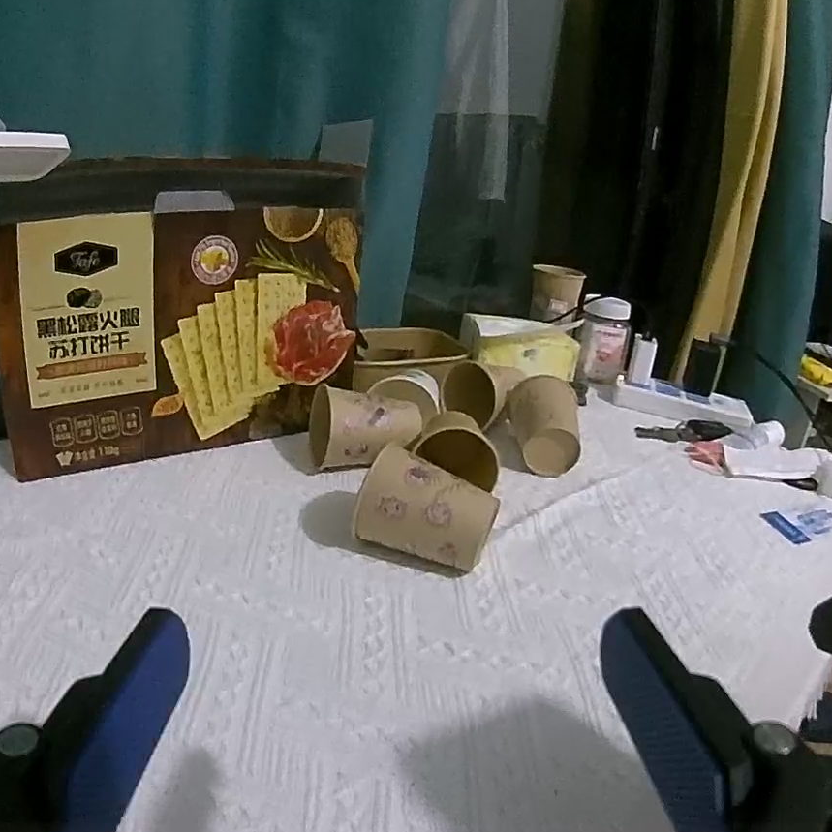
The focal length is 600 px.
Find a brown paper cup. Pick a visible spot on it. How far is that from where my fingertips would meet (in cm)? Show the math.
Where the fingertips would meet: at (389, 610), depth ≈ 13.1 cm
Brown paper cup: at (412, 508), depth ≈ 37.7 cm
Forward = object depth - fingertip depth = 37.7 - 13.1 = 24.6 cm
Right of the fingertips ≈ 1.4 cm
Down from the fingertips ≈ -0.1 cm
Straight-line distance = √(forward² + right² + down²) = √(24.6² + 1.4² + (-0.1)²) = 24.6 cm
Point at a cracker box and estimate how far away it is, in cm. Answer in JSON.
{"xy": [169, 306], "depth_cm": 44.7}
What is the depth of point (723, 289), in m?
1.010
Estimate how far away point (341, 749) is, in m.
0.262
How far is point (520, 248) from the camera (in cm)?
138.9
